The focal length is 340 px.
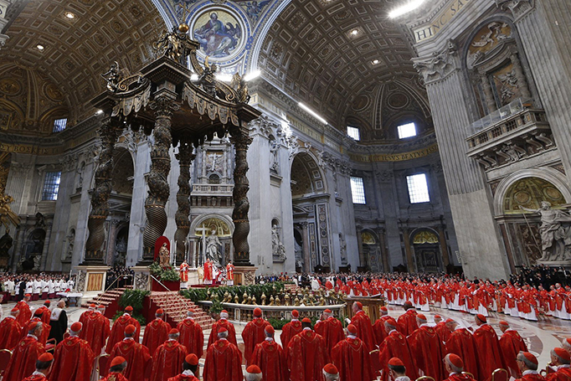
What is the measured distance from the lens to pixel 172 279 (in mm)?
7765

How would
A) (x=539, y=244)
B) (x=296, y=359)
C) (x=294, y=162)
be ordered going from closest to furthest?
(x=296, y=359)
(x=539, y=244)
(x=294, y=162)

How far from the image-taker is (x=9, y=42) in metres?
17.4

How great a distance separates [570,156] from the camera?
33.3 ft

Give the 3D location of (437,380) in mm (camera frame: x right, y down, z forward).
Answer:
(1655, 2114, 4402)

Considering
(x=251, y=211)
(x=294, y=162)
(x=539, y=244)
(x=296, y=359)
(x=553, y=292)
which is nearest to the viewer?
(x=296, y=359)

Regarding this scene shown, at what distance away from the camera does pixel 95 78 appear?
2032cm

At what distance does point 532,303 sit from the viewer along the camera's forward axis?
930cm

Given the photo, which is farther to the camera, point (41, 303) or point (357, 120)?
point (357, 120)

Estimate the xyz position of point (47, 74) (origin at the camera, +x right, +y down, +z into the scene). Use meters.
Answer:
(-16.67, -8.06, 21.05)

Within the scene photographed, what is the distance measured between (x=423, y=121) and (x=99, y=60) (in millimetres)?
24192

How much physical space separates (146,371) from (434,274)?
23984mm

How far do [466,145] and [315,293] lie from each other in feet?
27.7

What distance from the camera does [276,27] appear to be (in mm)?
19899

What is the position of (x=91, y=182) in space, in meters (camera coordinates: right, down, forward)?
(-11.98, -0.47, 19.54)

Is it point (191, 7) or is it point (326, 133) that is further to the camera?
point (326, 133)

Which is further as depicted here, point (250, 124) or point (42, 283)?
point (250, 124)

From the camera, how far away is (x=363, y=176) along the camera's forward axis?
2849cm

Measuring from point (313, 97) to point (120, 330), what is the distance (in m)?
22.3

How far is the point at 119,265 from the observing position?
19.6 m

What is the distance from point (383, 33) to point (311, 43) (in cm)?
438

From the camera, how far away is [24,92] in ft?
71.1

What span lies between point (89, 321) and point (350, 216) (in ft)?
71.4
